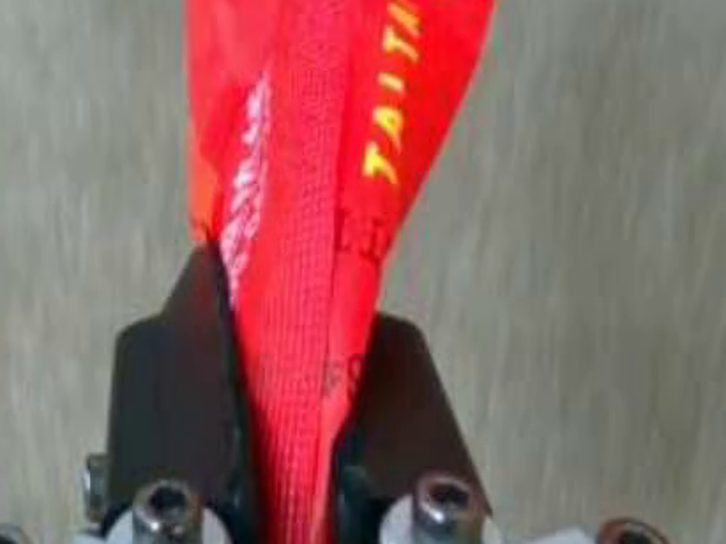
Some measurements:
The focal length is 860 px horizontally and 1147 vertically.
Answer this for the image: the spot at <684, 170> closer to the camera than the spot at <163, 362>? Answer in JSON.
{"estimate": false}

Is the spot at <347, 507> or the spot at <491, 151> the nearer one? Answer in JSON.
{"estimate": "spot at <347, 507>"}

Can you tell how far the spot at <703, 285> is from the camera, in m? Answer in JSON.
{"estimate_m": 0.362}

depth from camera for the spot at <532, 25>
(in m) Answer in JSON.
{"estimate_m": 0.436}

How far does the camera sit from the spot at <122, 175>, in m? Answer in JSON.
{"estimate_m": 0.386}

